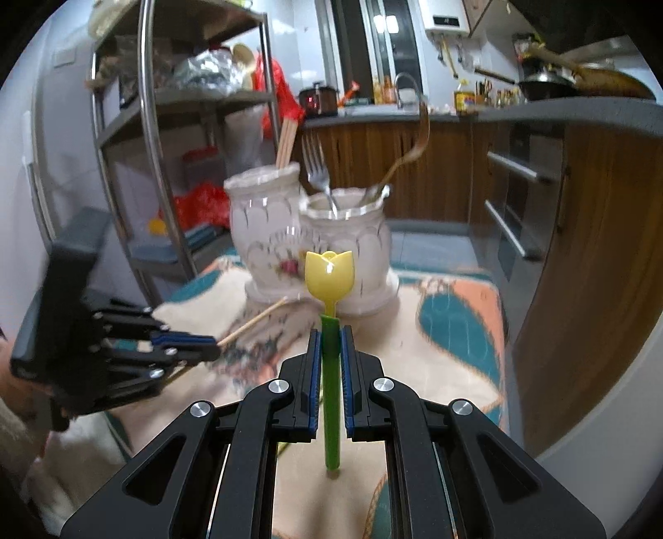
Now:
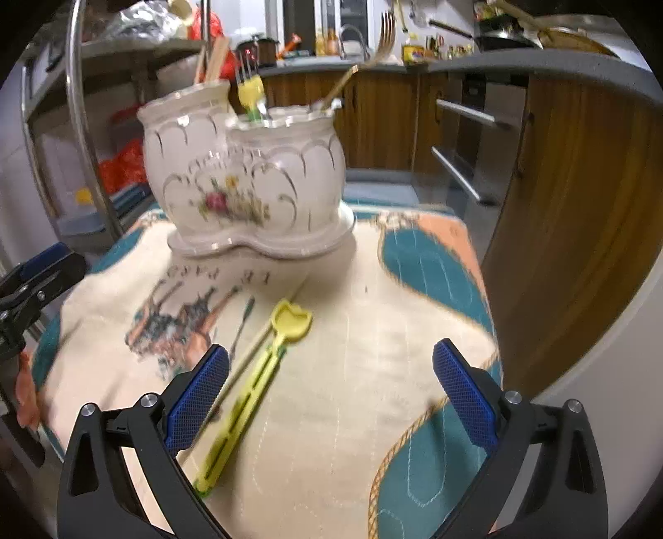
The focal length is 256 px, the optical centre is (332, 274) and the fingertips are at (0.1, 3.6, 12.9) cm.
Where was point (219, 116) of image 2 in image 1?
[293, 199]
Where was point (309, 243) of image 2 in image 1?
[360, 304]
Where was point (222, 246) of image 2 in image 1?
[291, 299]
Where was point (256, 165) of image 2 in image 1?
[323, 245]
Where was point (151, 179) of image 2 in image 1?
[237, 241]
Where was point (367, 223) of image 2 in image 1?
[411, 287]
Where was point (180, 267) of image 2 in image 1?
[254, 310]
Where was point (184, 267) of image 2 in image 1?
[257, 311]
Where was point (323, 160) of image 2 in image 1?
[373, 244]
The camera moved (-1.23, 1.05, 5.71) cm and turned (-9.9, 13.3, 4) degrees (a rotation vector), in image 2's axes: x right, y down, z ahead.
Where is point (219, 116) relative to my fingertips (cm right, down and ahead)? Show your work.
Match in image 1: (293, 199)
Lens distortion: too large to triangulate
Depth by eye: about 15.1 cm
Right of the camera: about -8.4 cm
Down from the camera: about -11.8 cm
From the fingertips = (right, down, depth) - fingertips = (-8.4, -11.8, 15.1) - (0.1, 3.6, 12.9) = (-8.5, -15.4, 2.2) cm
Would the fingertips close on that exact spot? no
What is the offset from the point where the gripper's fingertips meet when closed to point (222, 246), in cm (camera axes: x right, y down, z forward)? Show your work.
Match in image 1: (291, 299)
Lens distortion: too large to triangulate
Depth by eye: about 20.6 cm
Right of the camera: about -9.5 cm
Down from the camera: about -2.4 cm
From the fingertips = (right, down, depth) - fingertips = (-9.5, -2.4, 20.6) - (0.1, 3.6, 12.9) = (-9.6, -6.0, 7.7) cm
Would the fingertips close on that exact spot? no
